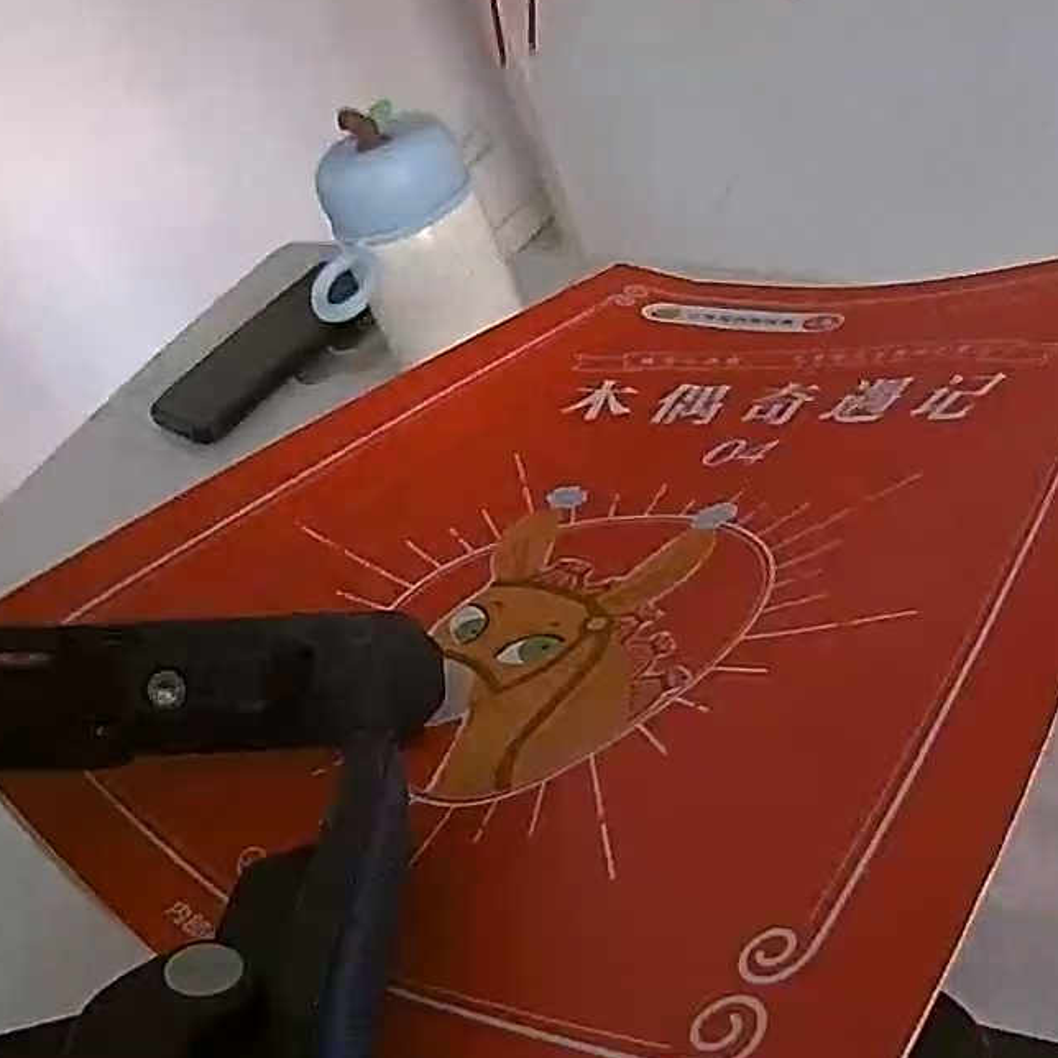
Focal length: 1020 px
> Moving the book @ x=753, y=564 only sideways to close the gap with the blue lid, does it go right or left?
Left.
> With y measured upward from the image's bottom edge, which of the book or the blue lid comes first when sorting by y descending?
The blue lid.
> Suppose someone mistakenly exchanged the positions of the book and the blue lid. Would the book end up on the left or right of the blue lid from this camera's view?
Left.
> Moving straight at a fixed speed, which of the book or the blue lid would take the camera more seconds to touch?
The blue lid.
